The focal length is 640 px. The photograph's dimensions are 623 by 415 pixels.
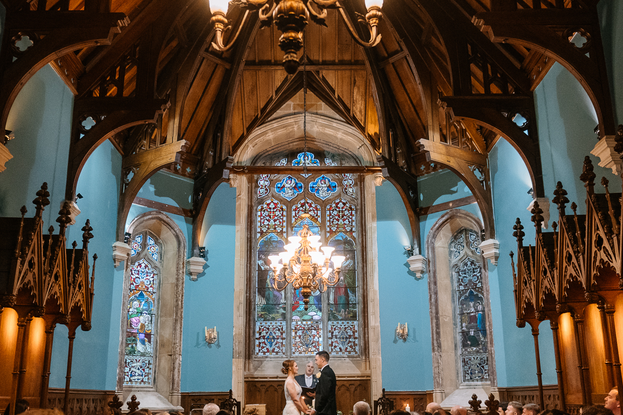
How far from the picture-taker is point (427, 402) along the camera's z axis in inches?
516

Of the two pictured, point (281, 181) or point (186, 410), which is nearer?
point (186, 410)

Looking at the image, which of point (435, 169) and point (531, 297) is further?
point (435, 169)

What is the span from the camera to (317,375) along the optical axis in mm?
13765

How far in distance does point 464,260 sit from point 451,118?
10.4 ft

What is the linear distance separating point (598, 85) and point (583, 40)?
1.20 meters

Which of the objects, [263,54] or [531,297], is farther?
[263,54]

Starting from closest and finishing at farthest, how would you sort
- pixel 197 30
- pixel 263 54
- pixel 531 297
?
pixel 531 297 → pixel 197 30 → pixel 263 54

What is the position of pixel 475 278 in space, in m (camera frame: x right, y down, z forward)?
(3.47, 1.51, 13.52)

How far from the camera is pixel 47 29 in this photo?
8.19 meters

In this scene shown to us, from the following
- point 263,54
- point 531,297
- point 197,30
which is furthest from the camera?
point 263,54

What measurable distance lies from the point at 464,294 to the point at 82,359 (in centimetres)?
770

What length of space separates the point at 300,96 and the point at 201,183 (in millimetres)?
3197

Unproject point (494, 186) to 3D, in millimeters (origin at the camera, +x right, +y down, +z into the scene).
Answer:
(3519, -389, 12360)

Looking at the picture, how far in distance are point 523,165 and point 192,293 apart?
24.2 feet

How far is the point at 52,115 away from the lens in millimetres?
9383

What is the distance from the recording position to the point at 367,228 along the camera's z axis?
14865 mm

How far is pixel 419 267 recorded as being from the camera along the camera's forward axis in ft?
45.7

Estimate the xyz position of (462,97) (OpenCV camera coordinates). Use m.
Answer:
(2.22, -1.61, 9.51)

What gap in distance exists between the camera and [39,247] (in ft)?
24.4

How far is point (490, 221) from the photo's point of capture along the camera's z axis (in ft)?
40.6

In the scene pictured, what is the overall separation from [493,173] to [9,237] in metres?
8.64

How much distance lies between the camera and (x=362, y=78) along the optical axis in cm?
1445
